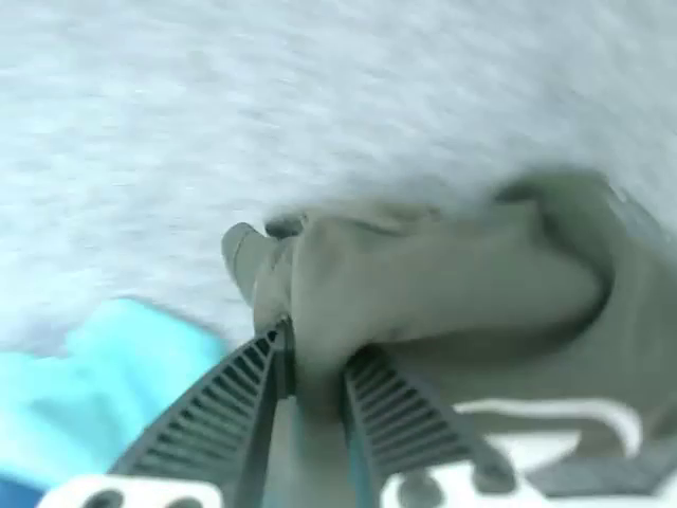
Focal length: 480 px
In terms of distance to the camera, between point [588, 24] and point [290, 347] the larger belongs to point [588, 24].
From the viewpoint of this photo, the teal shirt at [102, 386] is 9.7 inches away.
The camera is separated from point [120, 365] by 9.7 inches.
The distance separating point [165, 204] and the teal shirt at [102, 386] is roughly 3.9 inches.
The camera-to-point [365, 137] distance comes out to 9.8 inches.
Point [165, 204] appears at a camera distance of 10.2 inches.
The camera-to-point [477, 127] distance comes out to 9.6 inches.
